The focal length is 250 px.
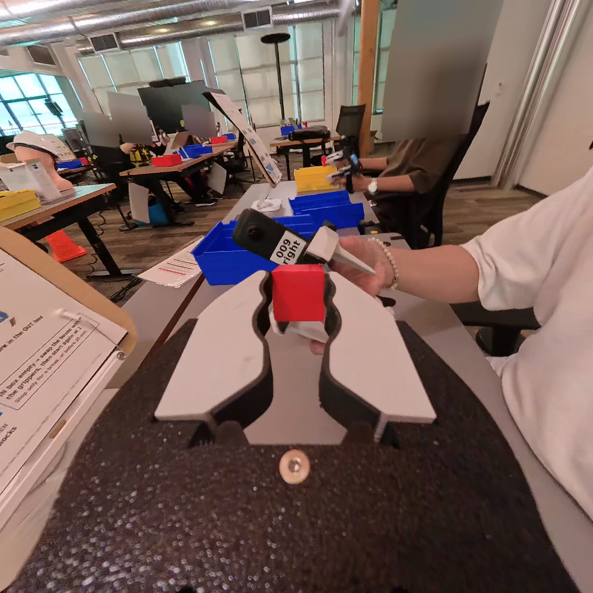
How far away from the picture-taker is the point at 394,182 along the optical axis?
110.5 cm

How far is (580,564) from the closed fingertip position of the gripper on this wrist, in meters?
0.36

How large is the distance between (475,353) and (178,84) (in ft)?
22.45

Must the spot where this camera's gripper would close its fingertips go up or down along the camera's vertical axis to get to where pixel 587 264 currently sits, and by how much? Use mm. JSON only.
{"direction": "up", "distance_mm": 24}

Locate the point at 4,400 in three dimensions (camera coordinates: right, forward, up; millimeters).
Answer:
(-289, 247, -103)

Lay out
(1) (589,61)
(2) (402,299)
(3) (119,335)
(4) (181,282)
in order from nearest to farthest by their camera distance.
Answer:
1. (3) (119,335)
2. (2) (402,299)
3. (4) (181,282)
4. (1) (589,61)

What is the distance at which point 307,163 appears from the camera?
310.6 cm

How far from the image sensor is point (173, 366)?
0.244ft

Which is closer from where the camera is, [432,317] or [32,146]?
[432,317]

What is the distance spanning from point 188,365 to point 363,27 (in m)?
4.29

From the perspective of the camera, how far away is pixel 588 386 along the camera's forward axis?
0.24 meters

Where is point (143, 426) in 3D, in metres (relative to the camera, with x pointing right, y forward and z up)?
(-0.036, 0.059, -0.031)

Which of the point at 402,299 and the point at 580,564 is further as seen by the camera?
the point at 402,299

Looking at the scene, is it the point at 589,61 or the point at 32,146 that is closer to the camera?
the point at 32,146

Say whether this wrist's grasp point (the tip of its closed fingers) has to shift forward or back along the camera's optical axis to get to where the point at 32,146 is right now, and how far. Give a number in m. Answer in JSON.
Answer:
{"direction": "forward", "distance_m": 1.552}

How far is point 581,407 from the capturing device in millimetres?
242

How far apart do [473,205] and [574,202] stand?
10.591 feet

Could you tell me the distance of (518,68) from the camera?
2.88 m

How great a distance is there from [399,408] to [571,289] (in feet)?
1.18

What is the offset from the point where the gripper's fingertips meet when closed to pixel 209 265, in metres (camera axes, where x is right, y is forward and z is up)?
(-0.213, 0.470, 0.065)

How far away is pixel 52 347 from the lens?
0.30 metres

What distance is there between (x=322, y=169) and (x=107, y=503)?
1.70m

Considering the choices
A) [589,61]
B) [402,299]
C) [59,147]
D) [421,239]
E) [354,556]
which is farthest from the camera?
[59,147]

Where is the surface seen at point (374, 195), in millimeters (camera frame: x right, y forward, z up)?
(383, 1217, 495)

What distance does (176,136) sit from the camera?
3089 millimetres

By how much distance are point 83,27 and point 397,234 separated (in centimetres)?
721.6

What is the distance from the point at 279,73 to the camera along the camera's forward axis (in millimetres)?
3798
